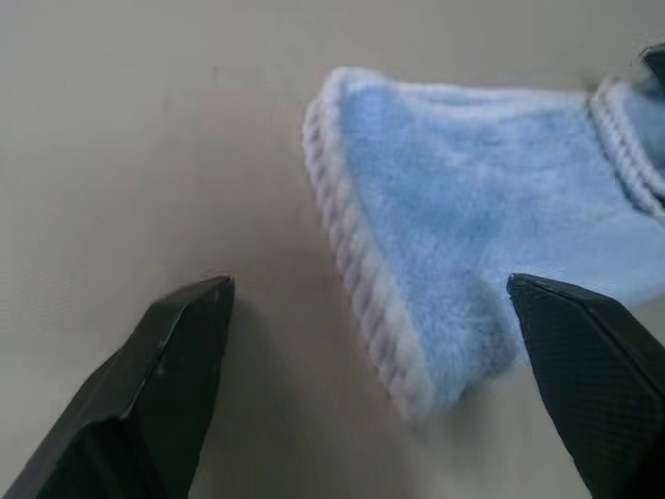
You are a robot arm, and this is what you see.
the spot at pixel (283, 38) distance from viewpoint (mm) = 144
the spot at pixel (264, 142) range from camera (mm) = 122
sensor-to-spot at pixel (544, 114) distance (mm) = 174
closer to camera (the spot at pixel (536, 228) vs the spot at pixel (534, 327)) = spot at pixel (534, 327)
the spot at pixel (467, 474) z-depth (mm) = 108
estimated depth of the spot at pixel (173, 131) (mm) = 113
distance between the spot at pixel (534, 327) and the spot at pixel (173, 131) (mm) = 105
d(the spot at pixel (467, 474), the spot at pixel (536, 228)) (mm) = 85
